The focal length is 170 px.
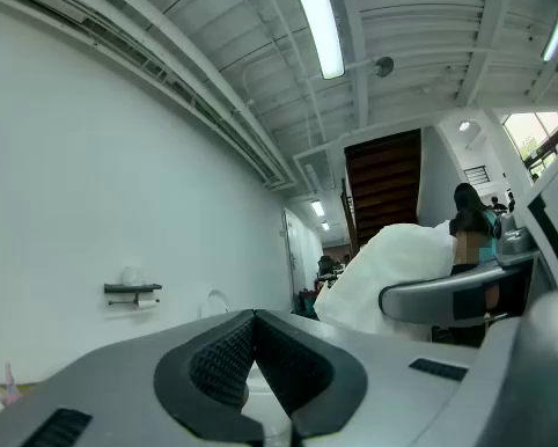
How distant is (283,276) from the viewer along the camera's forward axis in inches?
115.05

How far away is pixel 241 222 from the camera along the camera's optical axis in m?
1.995

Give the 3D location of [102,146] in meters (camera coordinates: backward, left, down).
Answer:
(-0.656, 0.990, -0.458)

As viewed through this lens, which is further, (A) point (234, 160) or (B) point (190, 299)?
(A) point (234, 160)

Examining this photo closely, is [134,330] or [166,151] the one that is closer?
[134,330]

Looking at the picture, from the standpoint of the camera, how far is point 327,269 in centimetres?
529.1

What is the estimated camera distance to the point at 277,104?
1.852m

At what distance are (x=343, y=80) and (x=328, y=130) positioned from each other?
2.591 feet

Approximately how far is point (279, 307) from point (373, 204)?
8.121ft

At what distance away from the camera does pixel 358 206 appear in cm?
322.9

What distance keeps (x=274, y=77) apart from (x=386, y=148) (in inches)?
82.82

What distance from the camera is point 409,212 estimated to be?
3164 millimetres

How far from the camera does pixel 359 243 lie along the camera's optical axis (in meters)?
3.721

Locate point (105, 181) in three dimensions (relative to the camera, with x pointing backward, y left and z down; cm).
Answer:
(-66.9, 93.1, -24.1)

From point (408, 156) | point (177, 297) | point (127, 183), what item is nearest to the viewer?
point (127, 183)

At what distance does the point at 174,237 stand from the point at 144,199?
331 mm

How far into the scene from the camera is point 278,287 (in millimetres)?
2643

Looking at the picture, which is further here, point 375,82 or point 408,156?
point 408,156

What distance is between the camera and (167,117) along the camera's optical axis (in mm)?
1169

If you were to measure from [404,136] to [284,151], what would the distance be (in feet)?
6.375

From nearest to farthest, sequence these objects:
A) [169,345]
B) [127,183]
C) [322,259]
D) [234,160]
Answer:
1. [169,345]
2. [127,183]
3. [234,160]
4. [322,259]

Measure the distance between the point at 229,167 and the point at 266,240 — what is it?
1171 mm

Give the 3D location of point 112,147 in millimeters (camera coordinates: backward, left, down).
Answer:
(-720, 971, -468)
